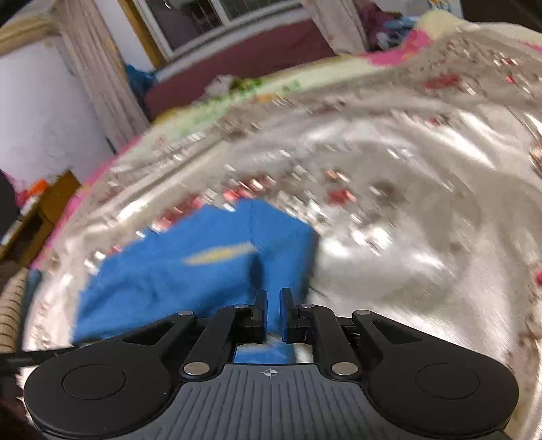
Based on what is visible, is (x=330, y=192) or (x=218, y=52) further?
(x=218, y=52)

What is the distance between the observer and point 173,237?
33.7 centimetres

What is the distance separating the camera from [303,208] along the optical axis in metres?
0.290

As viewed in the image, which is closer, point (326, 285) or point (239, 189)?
point (326, 285)

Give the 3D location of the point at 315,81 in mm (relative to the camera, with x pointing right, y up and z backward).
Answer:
(133, 474, -681)

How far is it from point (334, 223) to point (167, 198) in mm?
349

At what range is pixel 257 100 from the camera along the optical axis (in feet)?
2.422

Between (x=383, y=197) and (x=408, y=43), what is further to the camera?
(x=408, y=43)

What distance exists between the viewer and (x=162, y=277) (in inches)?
10.33

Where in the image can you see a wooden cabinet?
[50,202]

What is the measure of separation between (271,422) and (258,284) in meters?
0.179

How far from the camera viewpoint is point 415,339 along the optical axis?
6.3 cm

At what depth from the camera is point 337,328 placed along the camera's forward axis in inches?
3.00

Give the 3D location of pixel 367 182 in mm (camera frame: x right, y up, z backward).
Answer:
(113, 59, -282)

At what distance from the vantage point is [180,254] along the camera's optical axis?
0.998 feet

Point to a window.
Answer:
(203, 20)

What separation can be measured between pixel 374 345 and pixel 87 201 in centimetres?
99.3

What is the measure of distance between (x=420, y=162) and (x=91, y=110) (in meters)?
2.688

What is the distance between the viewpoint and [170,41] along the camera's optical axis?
5.730ft
